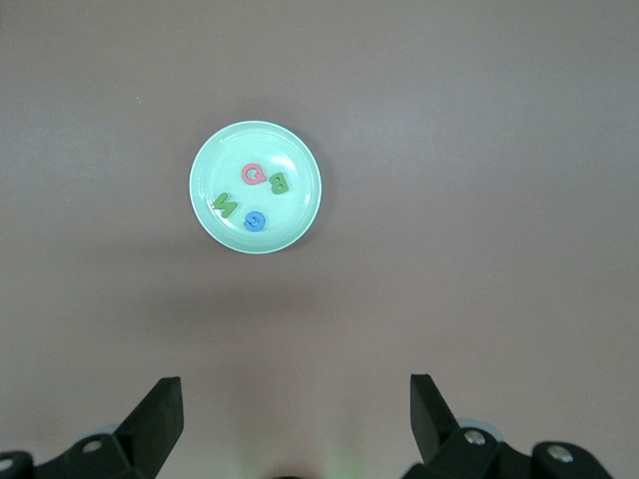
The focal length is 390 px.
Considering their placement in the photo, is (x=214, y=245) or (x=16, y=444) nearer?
(x=214, y=245)

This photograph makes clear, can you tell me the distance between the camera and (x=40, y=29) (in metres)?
0.570

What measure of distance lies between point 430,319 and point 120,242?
52.0 centimetres

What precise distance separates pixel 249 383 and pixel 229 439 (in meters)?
0.115

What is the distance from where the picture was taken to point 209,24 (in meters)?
0.565

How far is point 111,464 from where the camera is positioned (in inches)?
3.75

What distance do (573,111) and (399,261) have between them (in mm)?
345

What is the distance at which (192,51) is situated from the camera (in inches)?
22.51

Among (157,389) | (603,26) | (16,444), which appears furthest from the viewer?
(16,444)

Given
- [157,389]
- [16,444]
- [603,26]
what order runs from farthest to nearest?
[16,444] → [603,26] → [157,389]

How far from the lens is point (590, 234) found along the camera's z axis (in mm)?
606

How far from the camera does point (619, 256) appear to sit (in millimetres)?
611

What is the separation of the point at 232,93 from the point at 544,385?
699mm

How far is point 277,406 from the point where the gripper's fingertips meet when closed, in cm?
55.2

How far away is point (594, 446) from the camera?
26.22 inches

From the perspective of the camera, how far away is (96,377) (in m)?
0.661

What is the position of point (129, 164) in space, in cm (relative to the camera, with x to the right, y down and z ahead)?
(-30.1, -12.0, 60.0)

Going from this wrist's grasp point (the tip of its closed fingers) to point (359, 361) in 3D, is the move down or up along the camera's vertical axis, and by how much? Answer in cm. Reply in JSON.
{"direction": "down", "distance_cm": 14.3}

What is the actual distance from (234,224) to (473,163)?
38.3 centimetres

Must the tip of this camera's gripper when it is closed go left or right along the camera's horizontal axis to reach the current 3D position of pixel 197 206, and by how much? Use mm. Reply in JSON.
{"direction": "left", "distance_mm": 178}

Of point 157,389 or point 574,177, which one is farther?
point 574,177

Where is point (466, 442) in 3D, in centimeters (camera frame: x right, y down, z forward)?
(3.8, 5.3, 10.2)

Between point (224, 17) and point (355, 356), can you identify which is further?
point (355, 356)

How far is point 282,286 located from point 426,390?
19.97 inches

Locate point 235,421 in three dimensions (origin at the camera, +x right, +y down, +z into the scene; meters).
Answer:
(-0.151, 0.315, 0.670)

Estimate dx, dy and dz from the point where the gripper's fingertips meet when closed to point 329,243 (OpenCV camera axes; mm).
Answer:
(24, -55, 452)

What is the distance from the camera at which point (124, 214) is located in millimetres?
613
